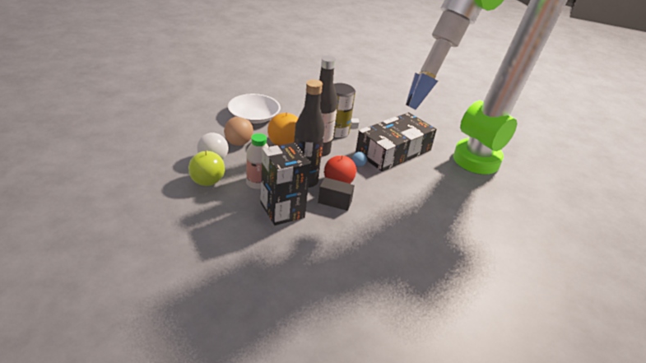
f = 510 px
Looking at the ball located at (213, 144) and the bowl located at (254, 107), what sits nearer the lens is the ball.
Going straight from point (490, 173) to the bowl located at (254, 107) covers 607 mm.
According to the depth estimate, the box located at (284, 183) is 926 mm from the camera.
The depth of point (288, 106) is 1357 mm.
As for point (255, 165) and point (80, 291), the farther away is point (255, 165).
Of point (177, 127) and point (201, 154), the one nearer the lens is point (201, 154).
